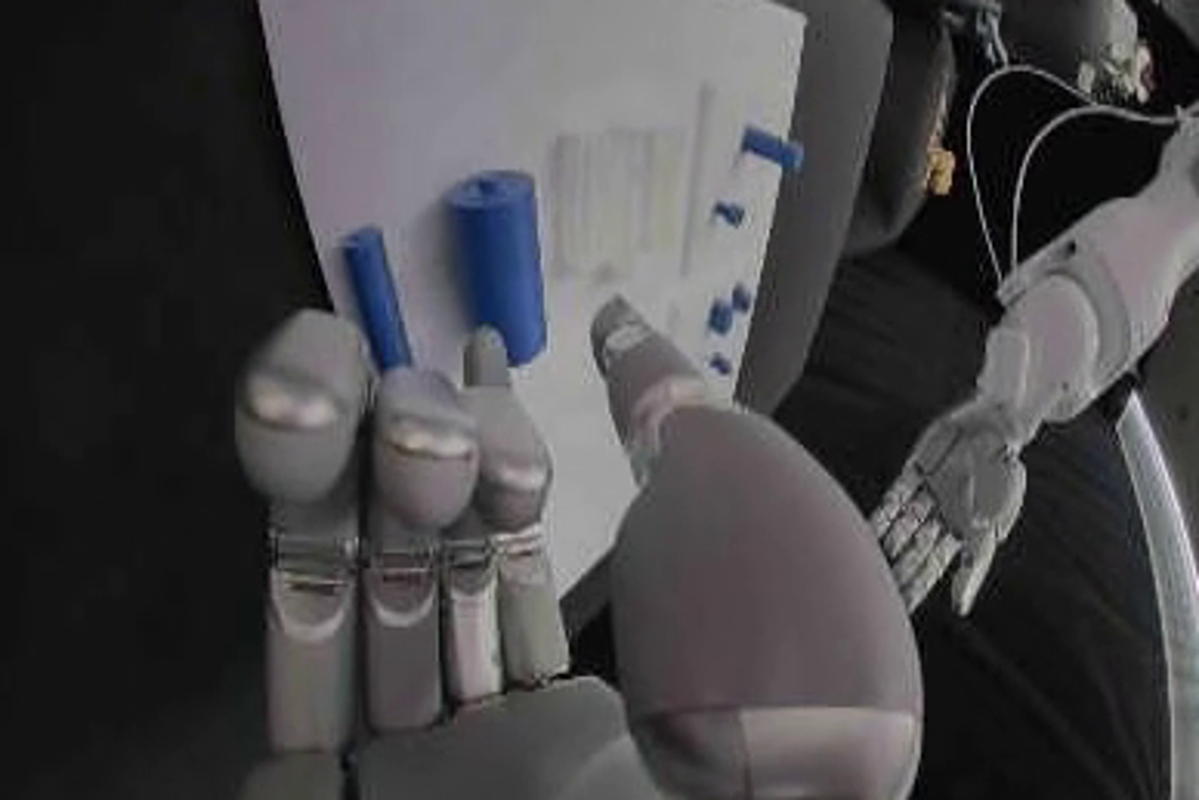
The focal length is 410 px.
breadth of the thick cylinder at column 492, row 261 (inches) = 1.2
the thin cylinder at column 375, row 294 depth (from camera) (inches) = 5.0
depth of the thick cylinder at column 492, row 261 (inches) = 5.5
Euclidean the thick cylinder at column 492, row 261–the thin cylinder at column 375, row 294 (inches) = 1.7
